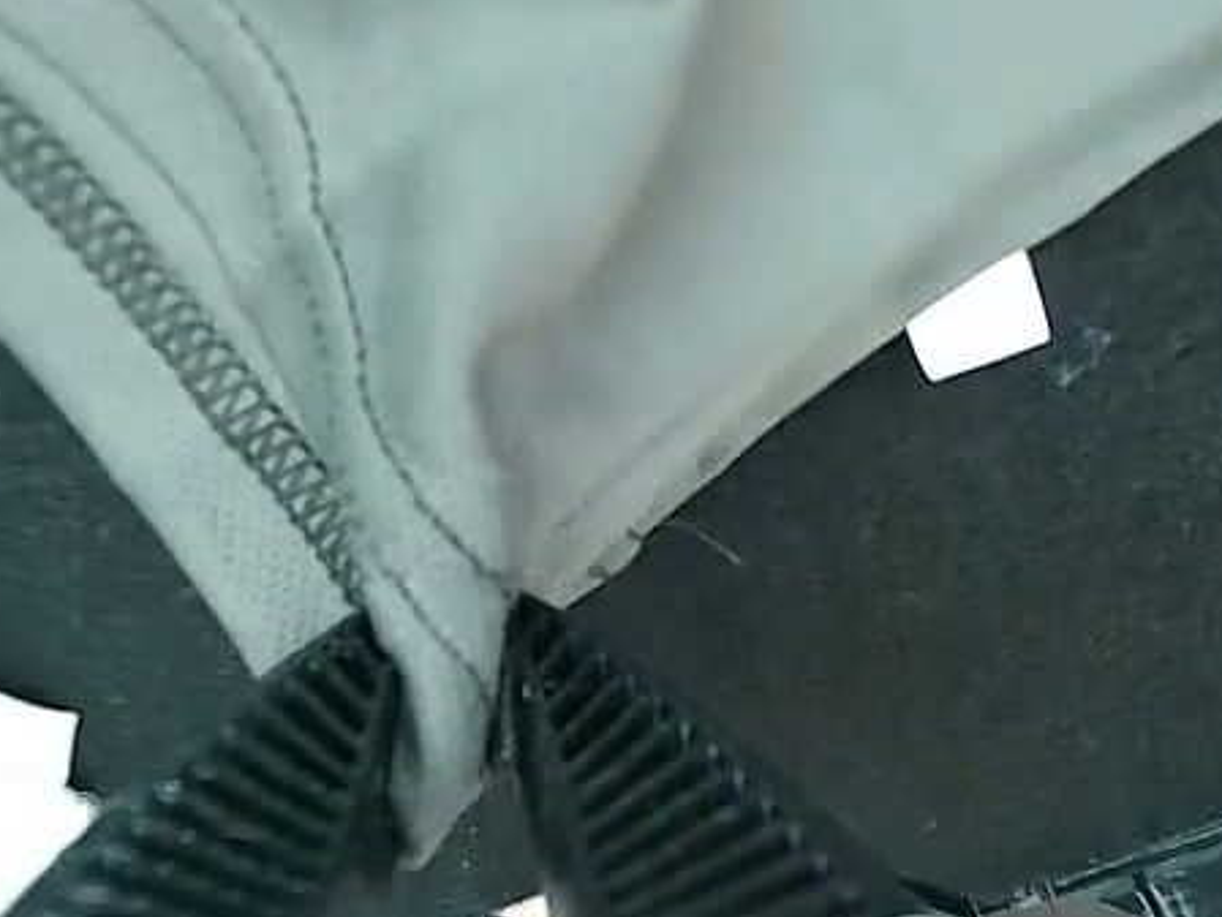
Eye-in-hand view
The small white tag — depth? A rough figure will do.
Relative to the camera, the small white tag sits at a depth of 15 cm.
